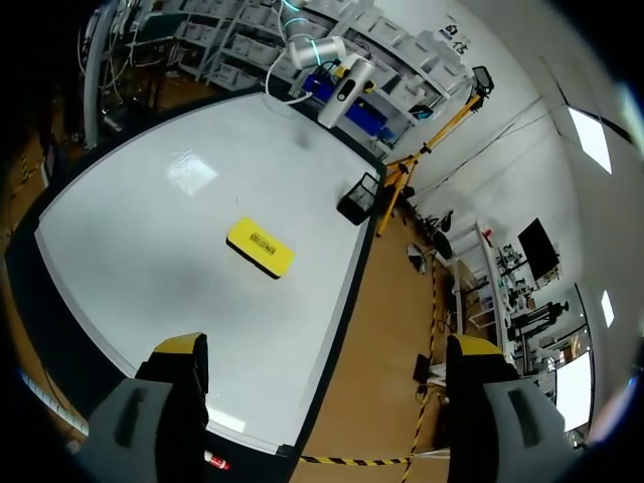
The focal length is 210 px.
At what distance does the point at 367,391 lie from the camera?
3.693ft

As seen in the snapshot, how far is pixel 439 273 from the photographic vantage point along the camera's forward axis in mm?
2404

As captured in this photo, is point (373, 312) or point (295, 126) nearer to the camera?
point (295, 126)

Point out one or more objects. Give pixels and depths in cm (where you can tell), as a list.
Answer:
- black holder [357,197]
- eraser [260,249]: 31.5 cm

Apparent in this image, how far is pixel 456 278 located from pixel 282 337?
2.571 meters

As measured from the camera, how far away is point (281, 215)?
0.408m

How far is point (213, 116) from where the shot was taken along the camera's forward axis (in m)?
0.443

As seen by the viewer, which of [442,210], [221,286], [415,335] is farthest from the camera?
[442,210]

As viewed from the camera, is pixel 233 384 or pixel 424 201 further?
pixel 424 201

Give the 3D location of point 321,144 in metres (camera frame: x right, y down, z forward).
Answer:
(-0.020, -0.341, 0.652)

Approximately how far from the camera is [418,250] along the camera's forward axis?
2.345m

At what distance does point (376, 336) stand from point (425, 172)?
209.2 centimetres

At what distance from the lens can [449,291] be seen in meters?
2.348

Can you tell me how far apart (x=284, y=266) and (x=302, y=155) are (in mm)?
371

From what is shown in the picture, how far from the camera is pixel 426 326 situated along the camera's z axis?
1.761 metres

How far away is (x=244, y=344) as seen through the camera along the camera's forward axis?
25.5 centimetres

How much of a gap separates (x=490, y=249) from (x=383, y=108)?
2014mm

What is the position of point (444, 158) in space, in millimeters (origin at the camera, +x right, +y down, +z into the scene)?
(1453, -1093, 2187)
